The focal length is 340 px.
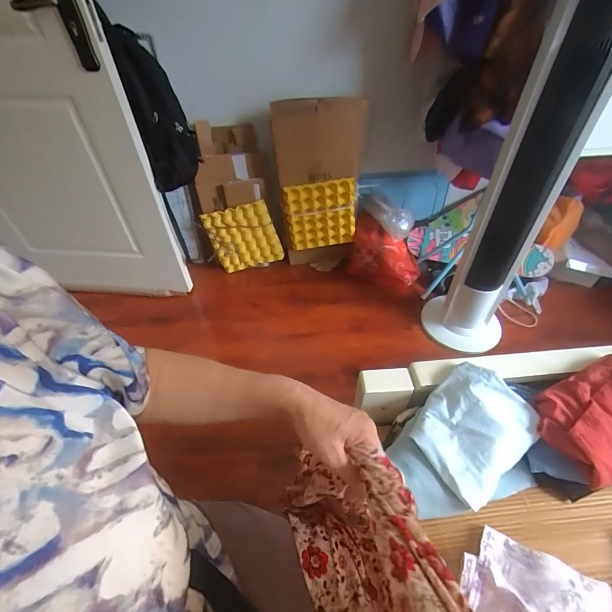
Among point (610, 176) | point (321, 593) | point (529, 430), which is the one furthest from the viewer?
point (610, 176)

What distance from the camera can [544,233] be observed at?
4.660 feet

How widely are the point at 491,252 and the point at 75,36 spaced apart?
1.338 m

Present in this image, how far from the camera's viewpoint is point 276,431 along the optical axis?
3.409 ft

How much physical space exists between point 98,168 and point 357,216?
1.006 m

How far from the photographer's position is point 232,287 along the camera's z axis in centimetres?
158.8

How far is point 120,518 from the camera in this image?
0.236 meters

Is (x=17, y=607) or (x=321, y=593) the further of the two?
(x=321, y=593)

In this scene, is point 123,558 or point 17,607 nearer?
point 17,607

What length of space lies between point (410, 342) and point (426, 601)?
1.141m

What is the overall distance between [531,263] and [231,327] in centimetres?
126.1

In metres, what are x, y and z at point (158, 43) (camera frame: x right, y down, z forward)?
(-0.513, -0.915, 1.195)

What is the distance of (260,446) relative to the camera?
1028 mm

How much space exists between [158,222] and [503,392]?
125.8cm

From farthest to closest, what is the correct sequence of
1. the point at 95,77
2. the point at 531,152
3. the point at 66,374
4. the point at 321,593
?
1. the point at 95,77
2. the point at 531,152
3. the point at 321,593
4. the point at 66,374

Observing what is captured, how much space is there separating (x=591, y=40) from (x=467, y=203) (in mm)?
931

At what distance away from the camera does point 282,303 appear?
4.833 feet

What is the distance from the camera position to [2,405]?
0.638 feet

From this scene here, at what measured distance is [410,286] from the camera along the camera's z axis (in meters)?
1.484

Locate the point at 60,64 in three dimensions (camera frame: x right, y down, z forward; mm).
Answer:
(-663, -651, 925)

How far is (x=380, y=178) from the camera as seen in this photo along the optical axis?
149.6cm

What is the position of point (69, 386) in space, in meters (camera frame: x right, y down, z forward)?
(-0.173, 0.059, 0.250)

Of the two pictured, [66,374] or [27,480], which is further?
[66,374]
